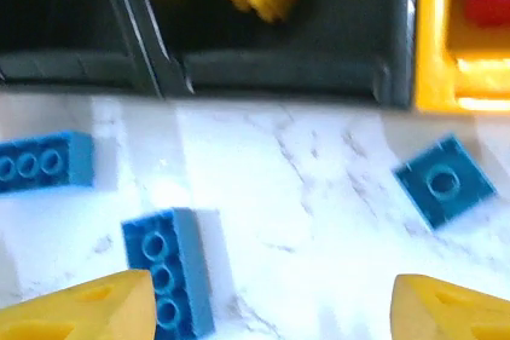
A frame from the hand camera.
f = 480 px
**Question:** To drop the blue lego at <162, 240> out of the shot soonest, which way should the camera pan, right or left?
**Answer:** right

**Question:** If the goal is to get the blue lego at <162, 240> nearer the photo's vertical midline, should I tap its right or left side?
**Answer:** left

